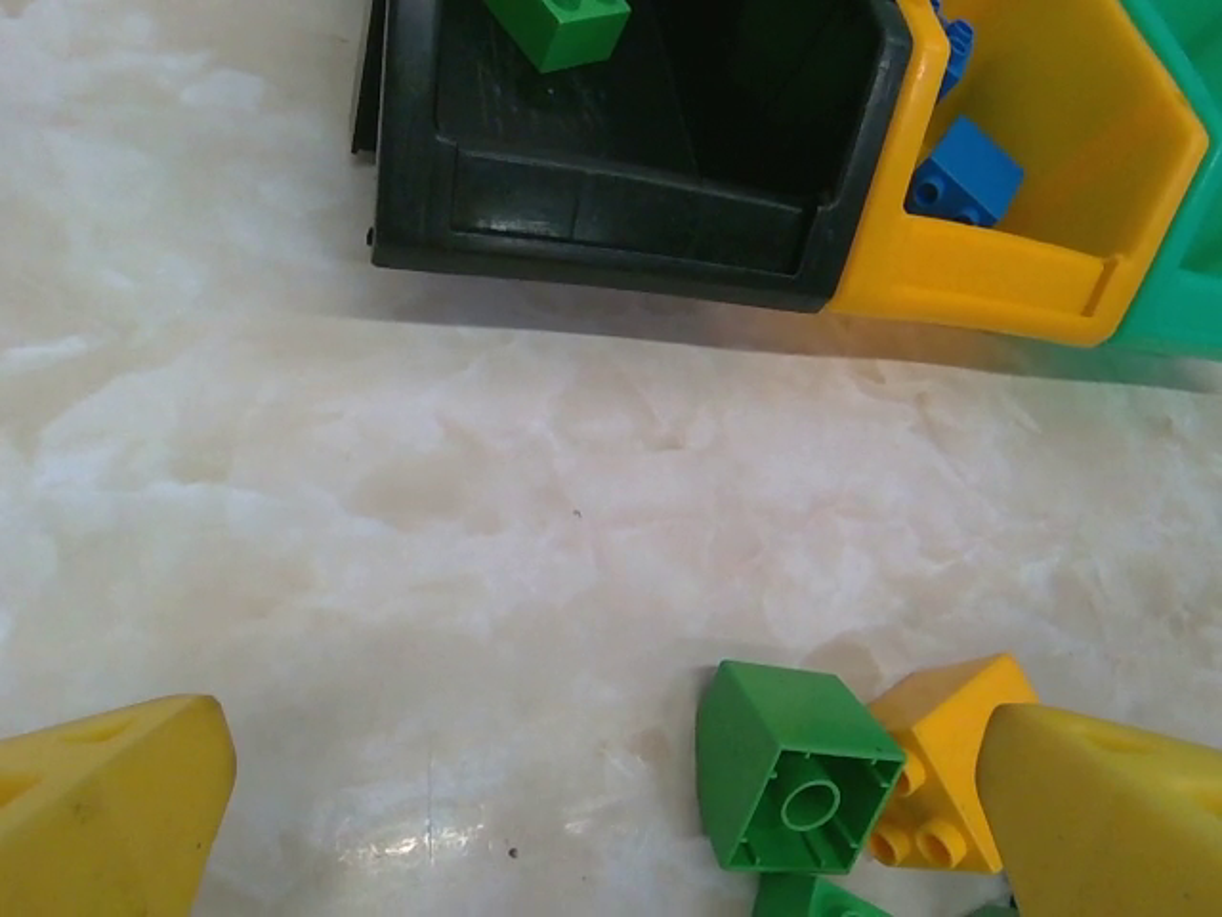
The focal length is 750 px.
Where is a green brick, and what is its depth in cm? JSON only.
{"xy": [808, 889], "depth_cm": 14.8}
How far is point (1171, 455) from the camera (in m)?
0.29
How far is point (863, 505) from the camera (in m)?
0.22
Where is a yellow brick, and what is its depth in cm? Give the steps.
Pixel: (930, 826)
Edge pixels: (952, 665), (952, 868)
Size in pixels = 868 - 665 = 203 px
True size: about 4.6 cm
Distance from the camera = focal length * true size / size in pixels = 750 * 4.6 / 203 = 17.0 cm
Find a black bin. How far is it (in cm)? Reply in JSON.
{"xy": [697, 128], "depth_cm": 24.7}
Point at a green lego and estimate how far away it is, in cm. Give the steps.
Pixel: (799, 768)
Edge pixels: (698, 765), (900, 770)
Size in pixels = sqrt((900 - 698)^2 + (770 - 765)^2) = 202 px
True size: about 4.1 cm
Distance from the camera = focal length * true size / size in pixels = 750 * 4.1 / 202 = 15.2 cm
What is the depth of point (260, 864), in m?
0.13
